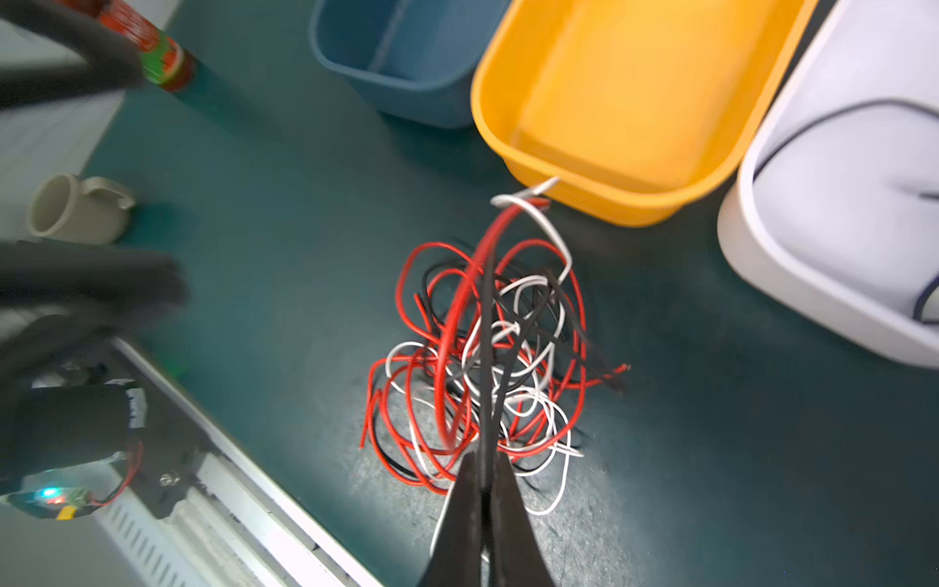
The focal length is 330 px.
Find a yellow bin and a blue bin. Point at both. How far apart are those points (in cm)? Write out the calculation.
Yellow bin: at (624, 92), depth ≈ 26.2 cm
Blue bin: at (406, 50), depth ≈ 32.8 cm
Difference across the image ≈ 20.3 cm
Depth difference = 32.8 − 26.2 = 6.6 cm
Total distance = √(difference across the image² + depth difference²) = √(20.3² + 6.6²) = 21.3 cm
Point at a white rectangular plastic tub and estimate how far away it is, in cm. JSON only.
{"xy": [829, 237], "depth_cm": 20.9}
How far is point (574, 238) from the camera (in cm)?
25.1
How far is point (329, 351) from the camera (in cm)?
28.4
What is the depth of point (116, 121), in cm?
43.2
